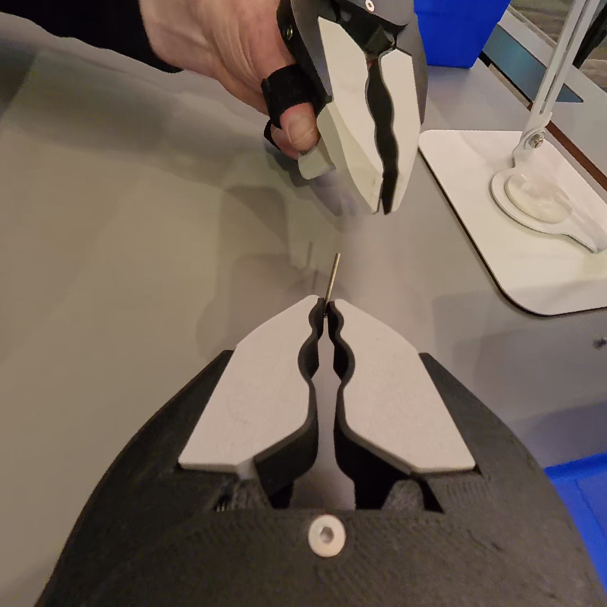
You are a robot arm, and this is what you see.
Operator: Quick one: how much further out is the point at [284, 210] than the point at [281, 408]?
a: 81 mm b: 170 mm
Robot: b
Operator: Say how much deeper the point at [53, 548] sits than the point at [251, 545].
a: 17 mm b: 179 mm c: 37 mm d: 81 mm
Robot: d
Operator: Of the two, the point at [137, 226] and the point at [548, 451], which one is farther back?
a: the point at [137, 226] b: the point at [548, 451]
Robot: a
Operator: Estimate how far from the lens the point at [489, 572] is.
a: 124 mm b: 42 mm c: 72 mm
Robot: b
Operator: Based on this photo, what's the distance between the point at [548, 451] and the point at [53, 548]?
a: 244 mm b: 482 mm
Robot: a
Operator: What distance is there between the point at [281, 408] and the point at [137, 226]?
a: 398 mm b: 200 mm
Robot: b
